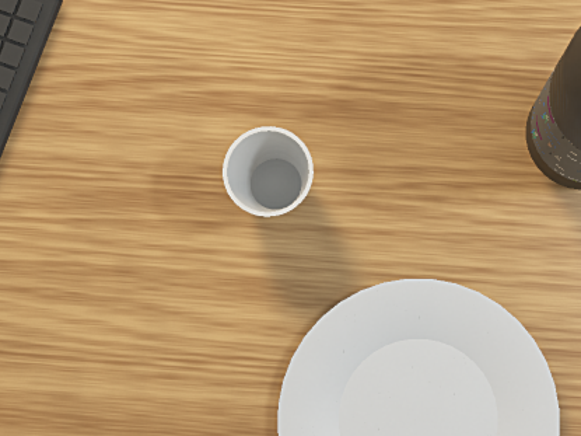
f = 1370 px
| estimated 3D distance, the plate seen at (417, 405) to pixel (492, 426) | 58 millimeters. |
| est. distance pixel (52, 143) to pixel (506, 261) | 363 millimeters. |
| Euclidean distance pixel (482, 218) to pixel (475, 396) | 136 millimeters. |
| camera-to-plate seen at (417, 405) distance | 1037 millimeters. |
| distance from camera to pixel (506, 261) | 1048 millimeters. |
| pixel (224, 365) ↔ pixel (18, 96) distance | 261 millimeters. |
